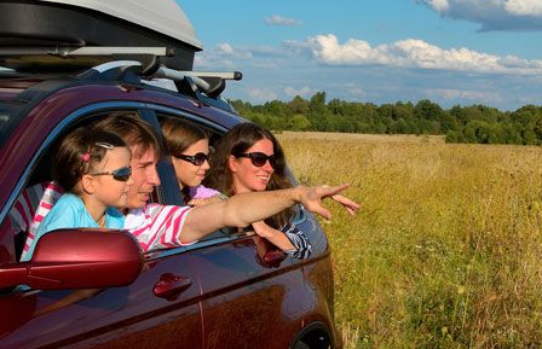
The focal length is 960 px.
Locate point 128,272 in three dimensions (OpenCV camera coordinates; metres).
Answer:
(-0.37, 0.26, 2.54)

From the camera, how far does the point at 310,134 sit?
207 ft

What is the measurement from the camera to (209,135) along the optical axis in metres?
4.61

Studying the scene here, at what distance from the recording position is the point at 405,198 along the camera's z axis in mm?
17183

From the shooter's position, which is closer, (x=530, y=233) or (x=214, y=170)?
(x=214, y=170)

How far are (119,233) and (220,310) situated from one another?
3.44 ft

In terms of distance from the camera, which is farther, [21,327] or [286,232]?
[286,232]

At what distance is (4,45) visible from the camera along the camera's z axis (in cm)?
459

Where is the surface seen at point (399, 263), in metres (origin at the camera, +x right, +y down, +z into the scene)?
(1.36, 0.94, 10.10)

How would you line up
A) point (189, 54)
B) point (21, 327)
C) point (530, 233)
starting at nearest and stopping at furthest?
point (21, 327) < point (189, 54) < point (530, 233)

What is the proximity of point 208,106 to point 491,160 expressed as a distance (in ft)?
77.0

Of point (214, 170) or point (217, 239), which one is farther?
point (214, 170)

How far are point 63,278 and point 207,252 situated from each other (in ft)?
3.92

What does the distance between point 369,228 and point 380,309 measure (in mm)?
5912

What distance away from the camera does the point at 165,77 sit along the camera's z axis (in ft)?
14.1

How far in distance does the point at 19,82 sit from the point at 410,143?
1643 inches

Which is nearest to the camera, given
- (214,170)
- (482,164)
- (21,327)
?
(21,327)

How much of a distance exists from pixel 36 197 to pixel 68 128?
28 cm

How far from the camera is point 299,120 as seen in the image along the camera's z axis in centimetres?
7577

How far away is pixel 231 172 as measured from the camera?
14.6ft

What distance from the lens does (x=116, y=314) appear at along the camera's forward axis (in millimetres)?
2901

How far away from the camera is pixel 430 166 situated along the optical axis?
25292 millimetres

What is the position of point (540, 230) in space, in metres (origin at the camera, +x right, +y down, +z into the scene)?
(2.60, 0.54, 9.19)
